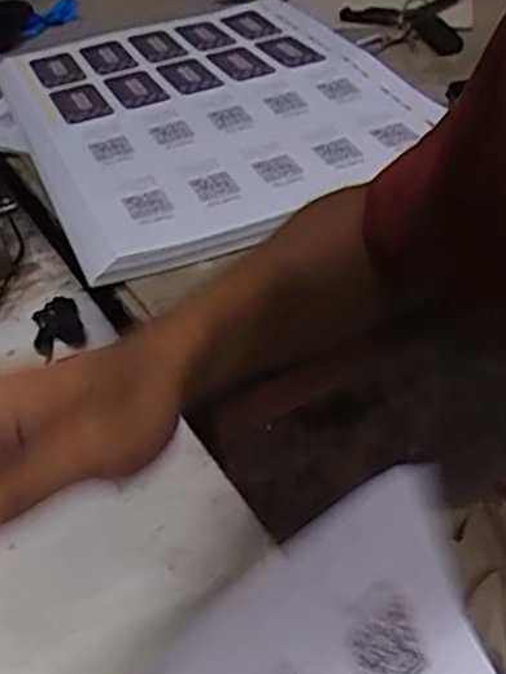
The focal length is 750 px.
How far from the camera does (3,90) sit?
79.3cm

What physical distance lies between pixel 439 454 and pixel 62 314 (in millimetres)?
990

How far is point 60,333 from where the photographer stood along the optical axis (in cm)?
63.7

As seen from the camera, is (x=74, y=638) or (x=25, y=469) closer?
(x=25, y=469)

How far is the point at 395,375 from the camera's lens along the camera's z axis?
1.479 metres

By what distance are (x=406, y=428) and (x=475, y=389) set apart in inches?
7.09

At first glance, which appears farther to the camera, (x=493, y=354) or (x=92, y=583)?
(x=493, y=354)

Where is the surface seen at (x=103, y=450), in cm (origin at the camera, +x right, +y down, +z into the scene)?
(-5.4, 4.1, 26.7)

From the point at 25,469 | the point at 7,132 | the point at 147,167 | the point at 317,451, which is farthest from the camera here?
the point at 317,451

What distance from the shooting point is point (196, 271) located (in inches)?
21.48

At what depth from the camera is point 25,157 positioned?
28.88 inches

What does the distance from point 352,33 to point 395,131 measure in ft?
0.906

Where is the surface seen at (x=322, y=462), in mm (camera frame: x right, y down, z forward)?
(127, 229, 1350)

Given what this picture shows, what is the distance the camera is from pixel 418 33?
840 millimetres

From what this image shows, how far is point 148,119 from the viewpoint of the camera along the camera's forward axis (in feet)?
2.260

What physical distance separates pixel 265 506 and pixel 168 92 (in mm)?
734

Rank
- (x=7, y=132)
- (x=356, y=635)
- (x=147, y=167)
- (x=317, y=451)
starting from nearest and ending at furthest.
(x=356, y=635), (x=147, y=167), (x=7, y=132), (x=317, y=451)

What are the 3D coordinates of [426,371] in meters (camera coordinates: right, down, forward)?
(0.348, 0.069, 1.489)

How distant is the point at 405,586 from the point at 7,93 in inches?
26.63

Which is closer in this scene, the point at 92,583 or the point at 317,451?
the point at 92,583

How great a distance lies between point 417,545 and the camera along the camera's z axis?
30.5 cm

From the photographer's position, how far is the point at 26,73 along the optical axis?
78.4 centimetres

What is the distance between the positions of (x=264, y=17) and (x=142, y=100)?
0.794ft
